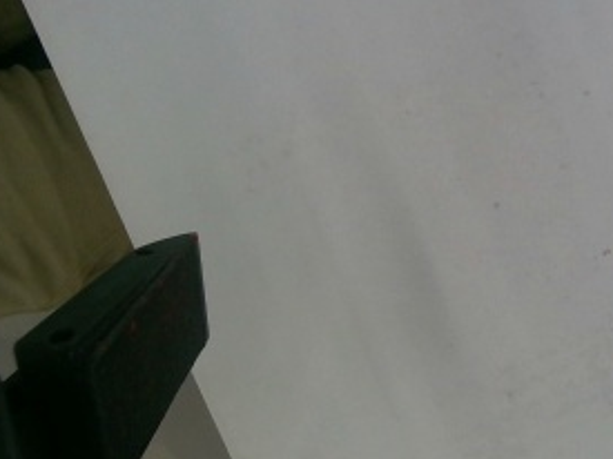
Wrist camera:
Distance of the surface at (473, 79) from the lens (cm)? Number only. 21.2
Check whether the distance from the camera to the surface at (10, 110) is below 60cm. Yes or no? yes
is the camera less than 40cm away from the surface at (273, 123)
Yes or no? yes
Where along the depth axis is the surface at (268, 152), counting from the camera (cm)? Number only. 22.8
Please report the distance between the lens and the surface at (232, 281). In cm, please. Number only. 23.7
